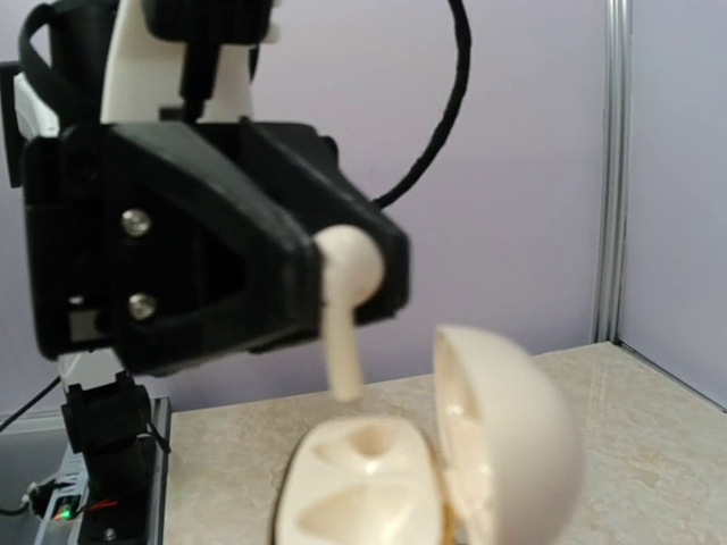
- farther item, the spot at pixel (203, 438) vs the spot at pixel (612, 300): The spot at pixel (612, 300).
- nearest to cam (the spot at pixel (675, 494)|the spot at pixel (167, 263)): The spot at pixel (167, 263).
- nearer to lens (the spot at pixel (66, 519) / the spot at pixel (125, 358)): The spot at pixel (125, 358).
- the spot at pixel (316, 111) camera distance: 76.1cm.
